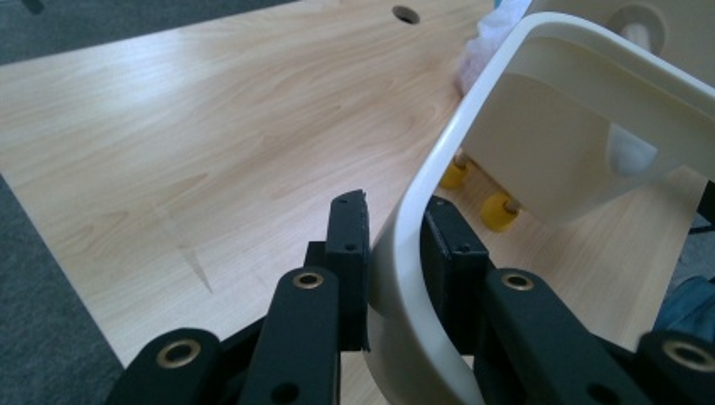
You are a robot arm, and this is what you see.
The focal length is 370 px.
> depth of pixel (611, 21)
A rough figure will do. Spell it out.
Twenty-one centimetres.
> Ranking pixel (538, 156) and pixel (393, 248) by distance from the camera, which comes out farther?
Pixel (538, 156).
> Please compute the straight-line distance between pixel (484, 279) and pixel (410, 215). A rough figure will do. Spell it out.
Two centimetres.
> Distance of pixel (484, 279) from camera < 5 centimetres?
No.
